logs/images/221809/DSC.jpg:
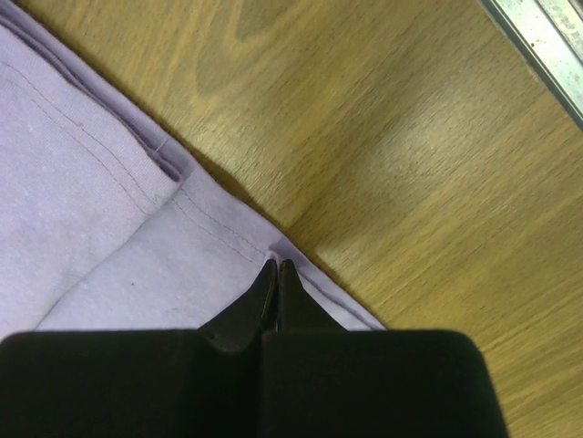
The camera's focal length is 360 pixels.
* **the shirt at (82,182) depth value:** 14 cm.
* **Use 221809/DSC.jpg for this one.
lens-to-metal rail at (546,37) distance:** 12 cm.
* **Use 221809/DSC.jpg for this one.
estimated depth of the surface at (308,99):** 12 cm.
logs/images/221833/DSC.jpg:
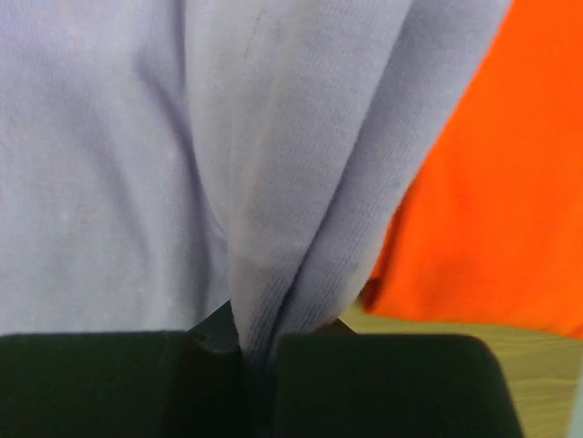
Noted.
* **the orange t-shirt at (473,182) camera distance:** 19 cm.
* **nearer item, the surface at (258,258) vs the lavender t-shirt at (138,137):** The surface at (258,258).
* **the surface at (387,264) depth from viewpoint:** 19 cm.
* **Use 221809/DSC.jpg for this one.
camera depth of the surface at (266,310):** 9 cm.
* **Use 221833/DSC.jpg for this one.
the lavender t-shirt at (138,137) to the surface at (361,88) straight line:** 12 cm.
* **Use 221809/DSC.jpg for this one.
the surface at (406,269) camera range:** 15 cm.
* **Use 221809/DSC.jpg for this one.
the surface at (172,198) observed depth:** 14 cm.
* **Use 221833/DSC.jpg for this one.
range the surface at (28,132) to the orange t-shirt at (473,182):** 22 cm.
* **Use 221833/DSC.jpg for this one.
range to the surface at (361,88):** 7 cm.
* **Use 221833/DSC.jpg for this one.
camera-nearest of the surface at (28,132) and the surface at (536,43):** The surface at (28,132).
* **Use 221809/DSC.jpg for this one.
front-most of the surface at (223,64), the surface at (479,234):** The surface at (223,64).
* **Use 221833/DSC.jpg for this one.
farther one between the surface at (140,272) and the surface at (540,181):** The surface at (540,181).
